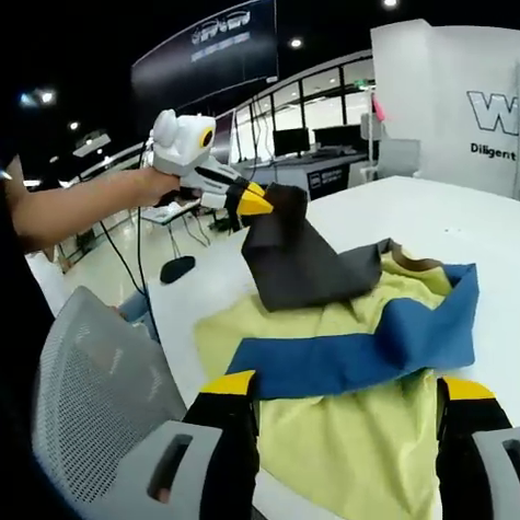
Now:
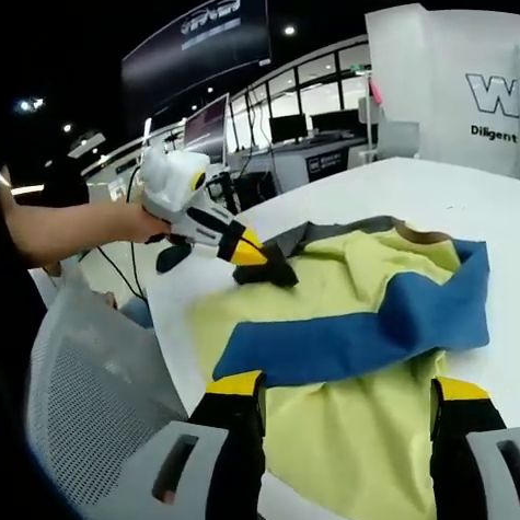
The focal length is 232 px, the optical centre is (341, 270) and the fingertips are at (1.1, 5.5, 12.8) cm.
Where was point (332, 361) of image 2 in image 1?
[330, 377]
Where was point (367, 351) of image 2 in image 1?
[363, 368]
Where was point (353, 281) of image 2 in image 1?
[351, 305]
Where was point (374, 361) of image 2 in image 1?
[369, 378]
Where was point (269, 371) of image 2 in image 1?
[271, 383]
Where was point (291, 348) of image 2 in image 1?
[293, 364]
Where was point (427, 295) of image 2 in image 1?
[419, 318]
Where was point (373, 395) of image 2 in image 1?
[367, 409]
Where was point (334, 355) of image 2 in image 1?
[332, 371]
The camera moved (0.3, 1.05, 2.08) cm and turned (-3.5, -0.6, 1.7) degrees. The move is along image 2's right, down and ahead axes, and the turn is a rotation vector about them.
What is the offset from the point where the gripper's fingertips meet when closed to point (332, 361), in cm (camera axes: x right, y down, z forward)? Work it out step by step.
In image 1: (330, 377)
Lens distortion: small
Corrected for the turn = (330, 377) rotated by (3.5, 0.6, -1.7) degrees = (336, 360)
Disparity in x = 336 - 332 = 4 px, too small to triangulate
Depth by eye ≈ 18.9 cm
Right of the camera ≈ -0.8 cm
Down from the camera ≈ 7.8 cm
Offset = (right, down, depth) - fingertips = (-0.8, 7.8, 18.9) - (1.1, 5.5, 12.8) = (-1.9, 2.3, 6.1) cm
Would closing now pinch that exact spot? no
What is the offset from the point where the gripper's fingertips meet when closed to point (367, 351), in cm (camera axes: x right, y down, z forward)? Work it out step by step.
In image 1: (363, 368)
Lens distortion: small
Corrected for the turn = (363, 368) rotated by (3.5, 0.6, -1.7) degrees = (368, 351)
Disparity in x = 368 - 367 = 1 px, too small to triangulate
Depth by eye ≈ 18.7 cm
Right of the camera ≈ 2.2 cm
Down from the camera ≈ 6.8 cm
Offset = (right, down, depth) - fingertips = (2.2, 6.8, 18.7) - (1.1, 5.5, 12.8) = (1.1, 1.3, 5.9) cm
Would closing now pinch that exact spot? no
